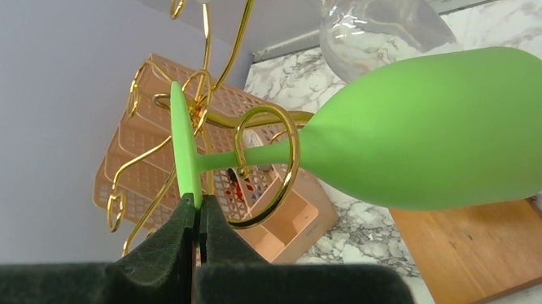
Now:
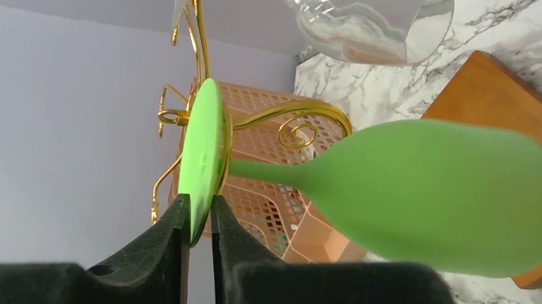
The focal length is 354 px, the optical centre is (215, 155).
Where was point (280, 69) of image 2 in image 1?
[233, 63]
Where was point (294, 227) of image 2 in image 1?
hidden
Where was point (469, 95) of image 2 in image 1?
hidden
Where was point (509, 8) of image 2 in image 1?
hidden
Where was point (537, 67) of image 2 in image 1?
hidden
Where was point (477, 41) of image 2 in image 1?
hidden
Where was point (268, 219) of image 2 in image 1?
hidden
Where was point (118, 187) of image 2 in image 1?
[40, 154]
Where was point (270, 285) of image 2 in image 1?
on the gripper
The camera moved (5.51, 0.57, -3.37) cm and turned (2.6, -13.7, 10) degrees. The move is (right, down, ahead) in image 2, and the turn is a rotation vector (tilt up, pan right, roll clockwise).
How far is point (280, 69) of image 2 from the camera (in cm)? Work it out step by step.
In image 1: (233, 63)
Lens distortion: small
Corrected for the turn = (233, 63) rotated by (-2.6, 13.7, -10) degrees = (304, 68)
Disparity in x = 304 - 280 = 24 px
Pixels from centre = 304 - 215 = 89 px
Depth = (focal length · move right - pixels from centre · move ahead) / disparity = (354 · 5.51 - 89 · (-3.37)) / 24 = (1950.54 - (-299.93)) / 24 = 2250.47 / 24 = 93.8 cm
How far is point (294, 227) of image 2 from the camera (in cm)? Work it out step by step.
In image 1: hidden, so can't triangulate
Estimated depth ≈ 74.6 cm
